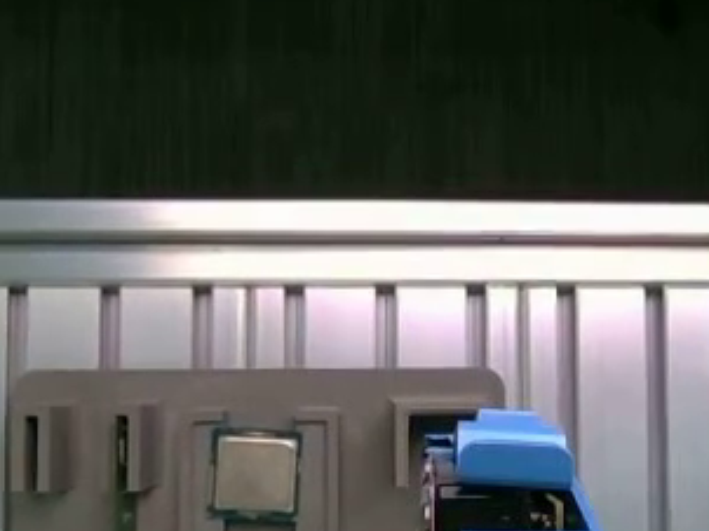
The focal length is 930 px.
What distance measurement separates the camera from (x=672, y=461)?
0.390m

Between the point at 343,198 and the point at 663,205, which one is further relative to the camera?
the point at 343,198

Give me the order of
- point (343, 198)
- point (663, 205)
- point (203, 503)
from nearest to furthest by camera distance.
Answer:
point (203, 503)
point (663, 205)
point (343, 198)

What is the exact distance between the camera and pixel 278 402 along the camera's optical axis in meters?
0.389

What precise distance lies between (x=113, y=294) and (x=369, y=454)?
0.428 feet

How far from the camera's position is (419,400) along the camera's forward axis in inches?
15.01

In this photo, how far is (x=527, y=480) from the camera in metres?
0.136

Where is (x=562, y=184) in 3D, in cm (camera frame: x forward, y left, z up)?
(121.6, -27.4, 10.6)

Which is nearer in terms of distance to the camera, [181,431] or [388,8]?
[181,431]

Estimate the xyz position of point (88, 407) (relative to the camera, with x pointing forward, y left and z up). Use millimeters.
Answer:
(392, 110, -59)

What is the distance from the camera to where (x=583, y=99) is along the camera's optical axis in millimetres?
1232

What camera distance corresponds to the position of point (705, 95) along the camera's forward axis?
122.8cm

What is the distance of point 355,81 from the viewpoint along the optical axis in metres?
1.246

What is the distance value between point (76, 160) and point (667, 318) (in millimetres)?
994

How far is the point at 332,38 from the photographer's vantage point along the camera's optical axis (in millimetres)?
1256

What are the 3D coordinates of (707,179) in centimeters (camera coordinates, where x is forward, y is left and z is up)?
(121.1, -47.0, 11.5)

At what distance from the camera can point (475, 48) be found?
4.090ft

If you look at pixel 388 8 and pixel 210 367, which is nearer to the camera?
pixel 210 367

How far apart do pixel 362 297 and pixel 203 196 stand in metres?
0.860

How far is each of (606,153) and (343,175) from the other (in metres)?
0.347

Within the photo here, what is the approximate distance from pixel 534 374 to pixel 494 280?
0.146ft

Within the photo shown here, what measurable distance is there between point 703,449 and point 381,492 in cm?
14.2

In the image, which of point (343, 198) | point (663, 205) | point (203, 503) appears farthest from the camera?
point (343, 198)
